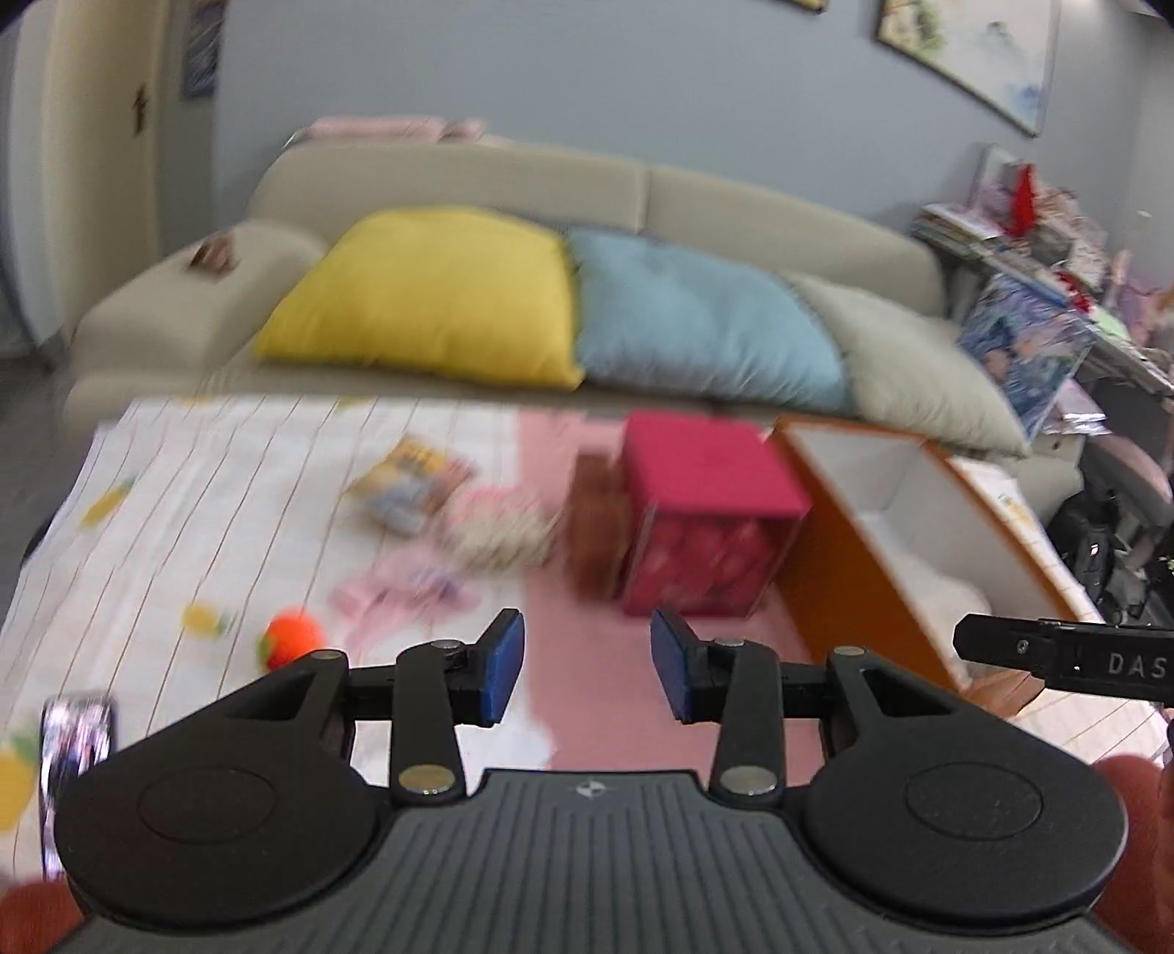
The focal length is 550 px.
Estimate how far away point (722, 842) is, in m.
0.05
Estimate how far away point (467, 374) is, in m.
0.66
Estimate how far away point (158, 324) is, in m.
0.61
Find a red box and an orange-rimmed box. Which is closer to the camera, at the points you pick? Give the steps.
Red box: pixel (719, 511), depth ≈ 35.4 cm
Orange-rimmed box: pixel (899, 548), depth ≈ 54.2 cm
Comparison: 35.4 < 54.2
Closer to the camera: red box
